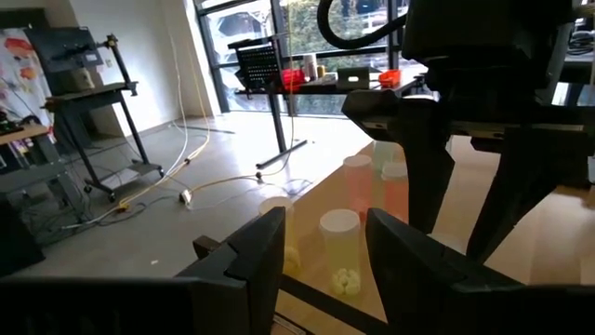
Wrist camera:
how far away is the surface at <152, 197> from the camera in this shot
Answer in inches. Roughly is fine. Roughly 116 inches.
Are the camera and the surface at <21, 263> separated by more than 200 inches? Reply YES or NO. NO.
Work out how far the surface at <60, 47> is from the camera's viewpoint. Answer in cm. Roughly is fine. Roughly 316 centimetres.
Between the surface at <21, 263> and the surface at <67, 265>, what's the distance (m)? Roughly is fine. Roughly 0.37 metres.
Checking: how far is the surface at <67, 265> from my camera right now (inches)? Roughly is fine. Roughly 82 inches.
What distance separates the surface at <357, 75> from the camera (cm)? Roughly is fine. Roughly 220 centimetres.
